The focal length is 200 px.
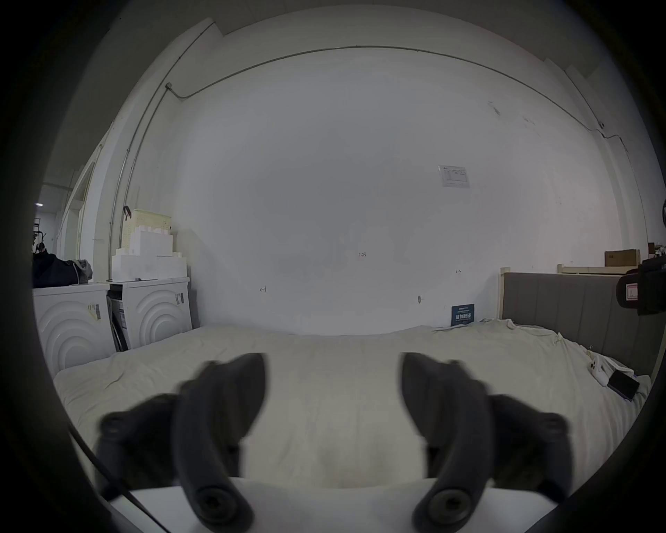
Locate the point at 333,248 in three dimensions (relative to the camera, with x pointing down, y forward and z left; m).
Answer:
(-0.114, 1.181, 0.001)

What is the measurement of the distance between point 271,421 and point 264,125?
1.80 metres

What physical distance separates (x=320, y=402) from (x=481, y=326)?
3.255 ft

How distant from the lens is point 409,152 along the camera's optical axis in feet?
3.68

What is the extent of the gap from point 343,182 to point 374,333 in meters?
0.96

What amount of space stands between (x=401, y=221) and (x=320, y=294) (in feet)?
2.18

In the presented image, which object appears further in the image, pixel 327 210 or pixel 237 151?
pixel 237 151

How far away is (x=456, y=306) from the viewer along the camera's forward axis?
1.08 m

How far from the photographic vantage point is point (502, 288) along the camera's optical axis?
0.96m

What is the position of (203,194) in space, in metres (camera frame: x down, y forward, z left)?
(-0.598, 1.319, 1.074)

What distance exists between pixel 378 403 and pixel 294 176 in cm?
130.5

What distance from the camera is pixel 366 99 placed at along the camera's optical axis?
3.788ft

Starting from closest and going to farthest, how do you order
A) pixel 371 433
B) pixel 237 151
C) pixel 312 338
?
1. pixel 371 433
2. pixel 312 338
3. pixel 237 151

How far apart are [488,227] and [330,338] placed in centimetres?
125.5

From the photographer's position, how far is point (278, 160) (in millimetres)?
1233

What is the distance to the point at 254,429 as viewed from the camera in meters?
0.34

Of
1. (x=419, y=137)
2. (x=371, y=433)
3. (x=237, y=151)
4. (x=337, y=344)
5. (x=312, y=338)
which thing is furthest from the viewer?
(x=237, y=151)

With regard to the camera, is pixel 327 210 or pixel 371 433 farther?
pixel 327 210

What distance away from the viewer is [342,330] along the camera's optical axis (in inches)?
45.81

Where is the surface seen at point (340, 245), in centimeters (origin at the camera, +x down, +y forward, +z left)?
(-12.8, 117.6, -4.1)

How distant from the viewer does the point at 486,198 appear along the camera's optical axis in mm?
1052

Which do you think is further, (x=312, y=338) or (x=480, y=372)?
(x=312, y=338)

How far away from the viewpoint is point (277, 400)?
0.47 m
